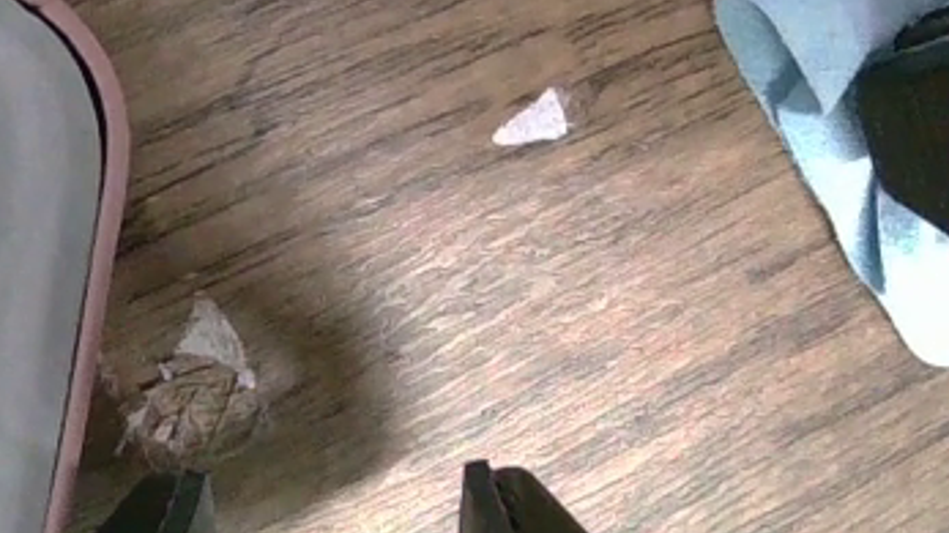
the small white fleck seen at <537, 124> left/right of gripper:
Right
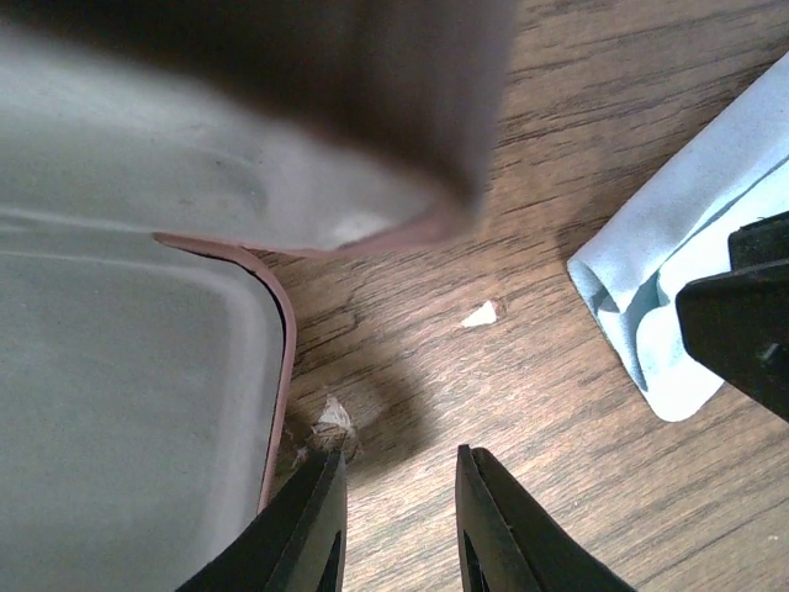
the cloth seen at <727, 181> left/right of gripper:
Right
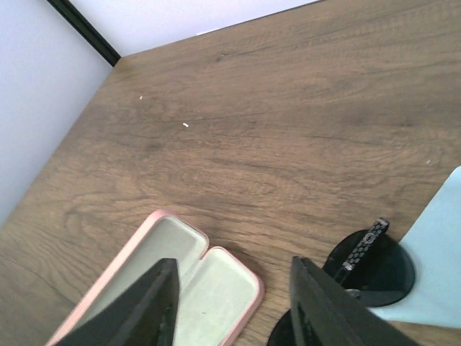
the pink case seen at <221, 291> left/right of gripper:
Left
